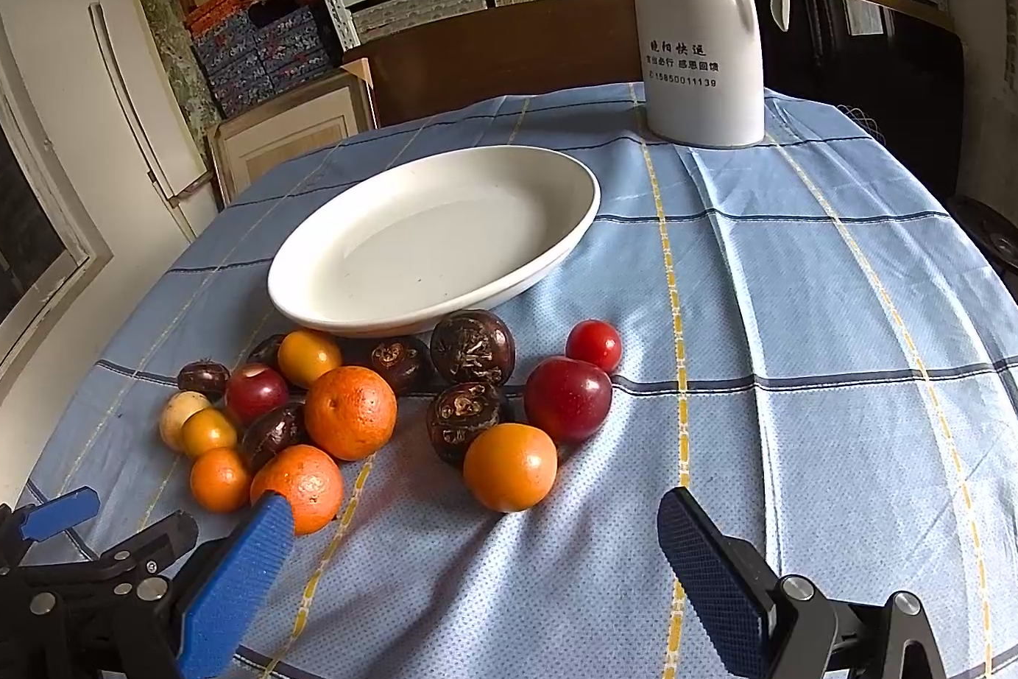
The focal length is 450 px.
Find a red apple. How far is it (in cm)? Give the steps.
Location: (566, 393)
Edge pixels: (532, 371), (602, 423)
Size in pixels = sqrt((602 - 532)^2 + (423 - 371)^2) = 87 px
Actual size ≈ 3.8 cm
Distance = focal length * actual size / size in pixels = 450 * 3.8 / 87 = 19.7 cm
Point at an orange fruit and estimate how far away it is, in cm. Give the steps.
Location: (349, 410)
Edge pixels: (350, 366), (350, 459)
Size in pixels = 459 - 366 = 93 px
Actual size ≈ 4.5 cm
Distance = focal length * actual size / size in pixels = 450 * 4.5 / 93 = 21.8 cm
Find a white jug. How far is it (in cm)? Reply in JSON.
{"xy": [709, 54], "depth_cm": 31.6}
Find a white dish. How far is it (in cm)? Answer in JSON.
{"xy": [439, 234], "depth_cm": 35.5}
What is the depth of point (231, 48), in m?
1.12
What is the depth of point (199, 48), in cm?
110.7
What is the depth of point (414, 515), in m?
0.20
